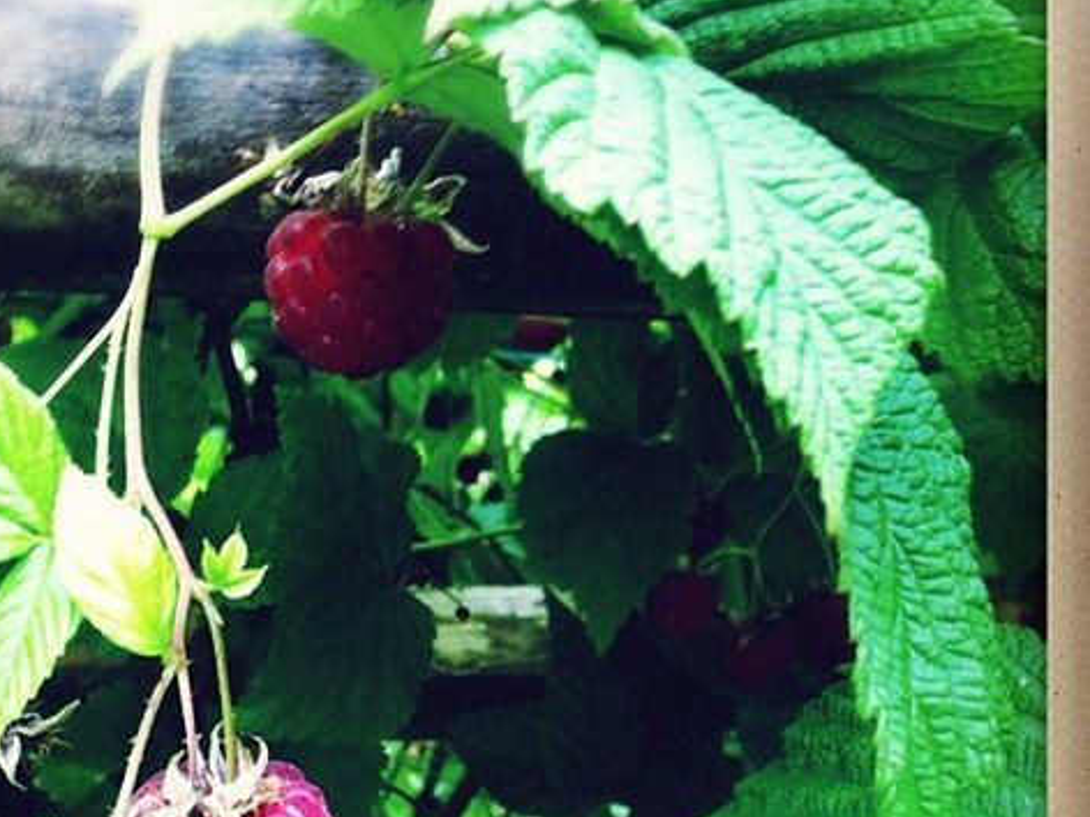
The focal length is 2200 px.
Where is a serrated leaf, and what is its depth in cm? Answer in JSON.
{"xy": [726, 218], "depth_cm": 18.4}
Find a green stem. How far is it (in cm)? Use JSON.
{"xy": [301, 146], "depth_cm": 20.9}
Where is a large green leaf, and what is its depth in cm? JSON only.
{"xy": [920, 619], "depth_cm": 19.8}
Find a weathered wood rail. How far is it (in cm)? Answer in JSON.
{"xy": [19, 118], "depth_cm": 23.1}
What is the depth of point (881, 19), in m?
0.216
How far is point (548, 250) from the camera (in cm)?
24.3
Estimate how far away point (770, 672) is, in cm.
28.6
